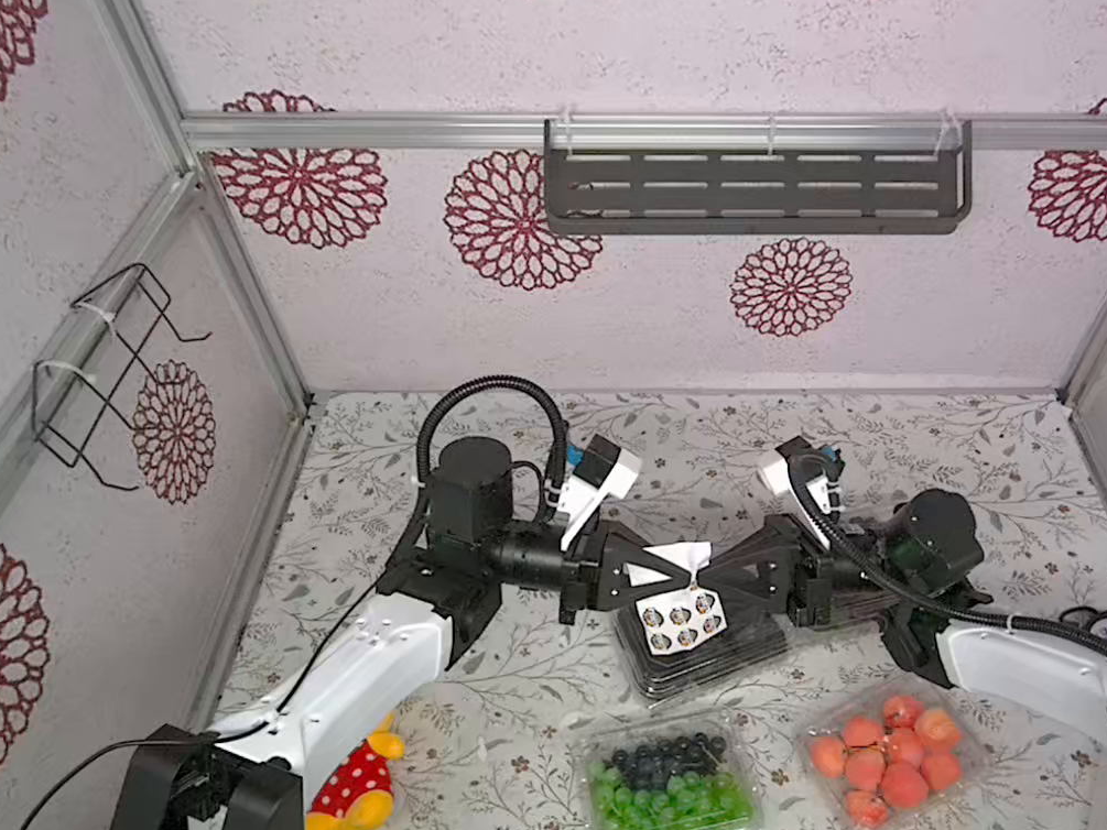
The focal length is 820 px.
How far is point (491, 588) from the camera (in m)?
0.648
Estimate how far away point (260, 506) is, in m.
1.169
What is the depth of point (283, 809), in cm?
42.8
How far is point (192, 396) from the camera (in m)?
1.009
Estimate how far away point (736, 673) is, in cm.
89.1
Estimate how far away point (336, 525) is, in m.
1.087
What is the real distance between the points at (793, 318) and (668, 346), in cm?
18.9
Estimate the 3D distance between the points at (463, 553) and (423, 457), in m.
0.085
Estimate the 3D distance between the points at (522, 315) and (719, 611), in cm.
61.6
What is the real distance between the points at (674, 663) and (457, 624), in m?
0.316
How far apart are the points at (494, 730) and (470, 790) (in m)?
0.070
